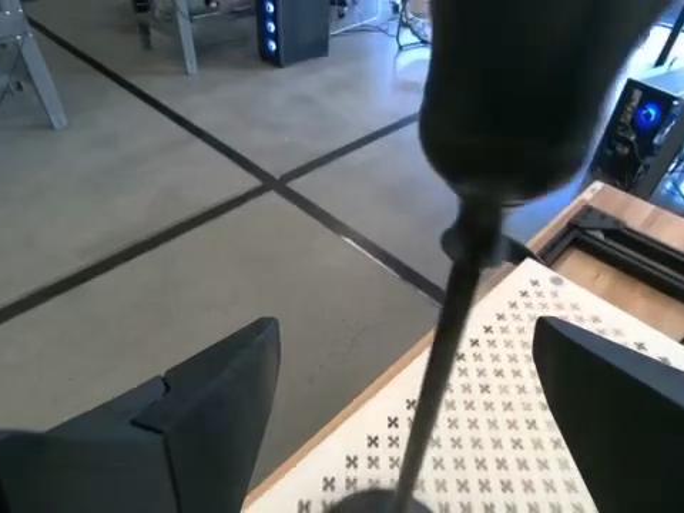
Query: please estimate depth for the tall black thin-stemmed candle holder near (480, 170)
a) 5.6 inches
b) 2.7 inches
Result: b)
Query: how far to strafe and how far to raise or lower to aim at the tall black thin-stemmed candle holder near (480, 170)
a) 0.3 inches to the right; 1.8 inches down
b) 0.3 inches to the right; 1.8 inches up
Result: b)
